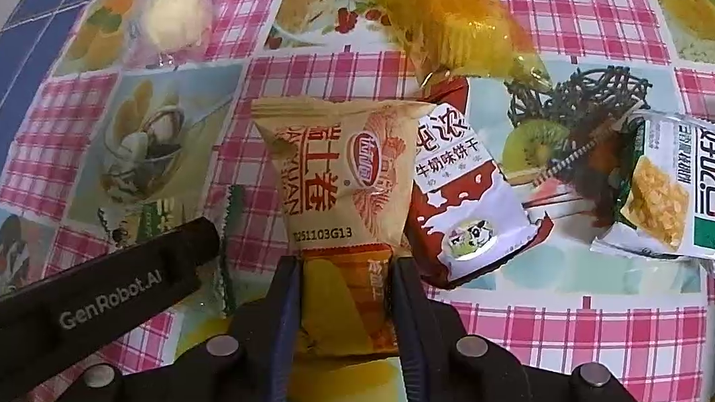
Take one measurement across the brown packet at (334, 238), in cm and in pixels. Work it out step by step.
Physical size: about 8.0 cm
Edge pixels: (330, 357), (340, 102)
Size in pixels = sqrt((340 - 330)^2 + (357 - 102)^2) = 255 px
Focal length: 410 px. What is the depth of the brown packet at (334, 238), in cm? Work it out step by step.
Depth = focal length * physical size / size in pixels = 410 * 8.0 / 255 = 12.9 cm
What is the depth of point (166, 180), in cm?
22.1
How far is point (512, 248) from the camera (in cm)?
13.3
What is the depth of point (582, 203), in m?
0.154
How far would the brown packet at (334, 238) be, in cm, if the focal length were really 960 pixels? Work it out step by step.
Depth = focal length * physical size / size in pixels = 960 * 8.0 / 255 = 30.1 cm
